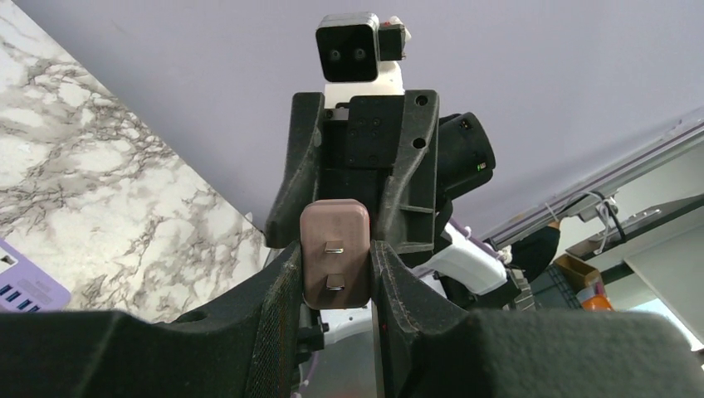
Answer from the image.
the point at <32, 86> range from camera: 0.520 m
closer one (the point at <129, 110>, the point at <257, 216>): the point at <129, 110>
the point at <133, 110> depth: 0.678 m
